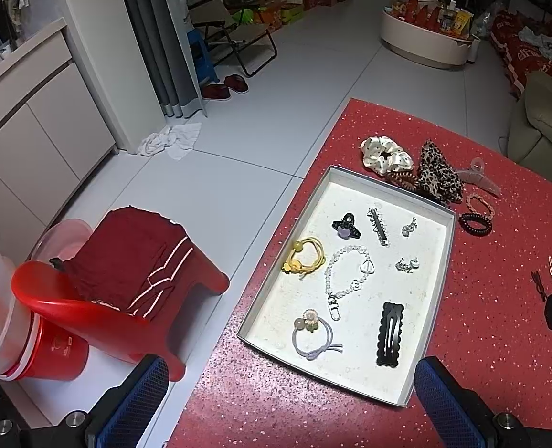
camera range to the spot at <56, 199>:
115.6cm
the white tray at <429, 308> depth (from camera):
33.5cm
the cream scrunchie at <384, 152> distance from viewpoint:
49.3cm
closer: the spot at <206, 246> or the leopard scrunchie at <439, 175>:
the leopard scrunchie at <439, 175>
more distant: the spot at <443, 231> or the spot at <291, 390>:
the spot at <443, 231>
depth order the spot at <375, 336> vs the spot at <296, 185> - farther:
the spot at <296, 185>
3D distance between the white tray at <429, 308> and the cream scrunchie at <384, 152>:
28.6cm
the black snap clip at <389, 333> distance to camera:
32.2cm
